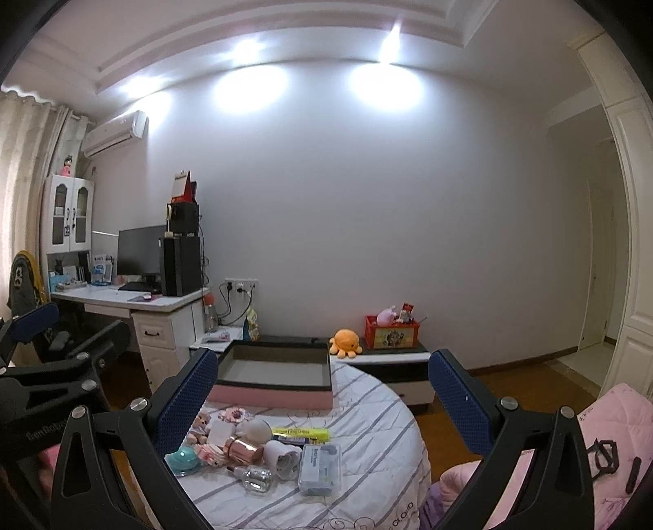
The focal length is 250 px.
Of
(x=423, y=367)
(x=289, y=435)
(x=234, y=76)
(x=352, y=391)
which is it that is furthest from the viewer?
(x=234, y=76)

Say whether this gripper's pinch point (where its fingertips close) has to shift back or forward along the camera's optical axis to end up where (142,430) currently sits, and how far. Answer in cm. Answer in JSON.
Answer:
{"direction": "back", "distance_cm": 7.9}

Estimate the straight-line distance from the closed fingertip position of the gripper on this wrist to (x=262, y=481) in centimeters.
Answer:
29.7

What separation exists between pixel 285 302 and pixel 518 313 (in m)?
1.962

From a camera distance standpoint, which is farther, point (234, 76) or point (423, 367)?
point (234, 76)

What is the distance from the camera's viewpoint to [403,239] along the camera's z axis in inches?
63.84

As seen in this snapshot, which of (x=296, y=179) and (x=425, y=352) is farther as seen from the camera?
(x=296, y=179)

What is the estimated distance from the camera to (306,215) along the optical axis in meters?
1.608

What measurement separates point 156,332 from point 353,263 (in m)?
1.286

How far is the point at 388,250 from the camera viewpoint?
163.2 centimetres

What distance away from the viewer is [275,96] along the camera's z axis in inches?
58.85

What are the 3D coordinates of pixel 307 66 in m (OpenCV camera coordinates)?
(-0.110, -1.681, 1.452)

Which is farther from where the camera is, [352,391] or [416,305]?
[416,305]

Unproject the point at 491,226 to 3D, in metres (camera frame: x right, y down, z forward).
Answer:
(1.315, -0.417, 1.597)

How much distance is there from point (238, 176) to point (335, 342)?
1.275 m

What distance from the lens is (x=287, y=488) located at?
0.263 metres

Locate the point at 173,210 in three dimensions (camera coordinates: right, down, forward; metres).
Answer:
(-0.915, -0.430, 1.327)

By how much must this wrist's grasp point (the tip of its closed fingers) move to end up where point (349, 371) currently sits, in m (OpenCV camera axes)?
(0.075, 0.206, 0.506)

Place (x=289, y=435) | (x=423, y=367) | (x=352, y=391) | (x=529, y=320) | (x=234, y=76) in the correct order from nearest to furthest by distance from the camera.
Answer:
(x=289, y=435)
(x=352, y=391)
(x=423, y=367)
(x=234, y=76)
(x=529, y=320)

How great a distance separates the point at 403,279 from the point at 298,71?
5.898ft

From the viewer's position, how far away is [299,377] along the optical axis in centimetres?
59.7

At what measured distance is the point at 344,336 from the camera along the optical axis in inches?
55.80

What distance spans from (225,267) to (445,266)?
1.547 metres

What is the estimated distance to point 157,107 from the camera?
1.499 meters

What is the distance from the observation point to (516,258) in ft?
5.327

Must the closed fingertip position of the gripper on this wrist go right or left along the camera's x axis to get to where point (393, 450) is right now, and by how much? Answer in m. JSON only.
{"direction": "right", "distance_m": 0.119}

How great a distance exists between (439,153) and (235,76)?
173.5 centimetres
